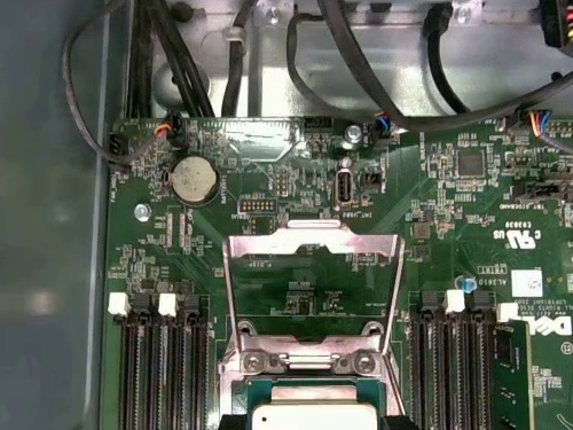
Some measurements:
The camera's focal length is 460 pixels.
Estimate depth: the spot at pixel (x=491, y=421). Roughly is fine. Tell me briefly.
Approximately 7 in.
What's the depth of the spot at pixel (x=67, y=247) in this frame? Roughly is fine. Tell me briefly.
The spot at pixel (x=67, y=247) sits about 7 in away.
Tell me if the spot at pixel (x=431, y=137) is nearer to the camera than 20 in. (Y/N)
Y.
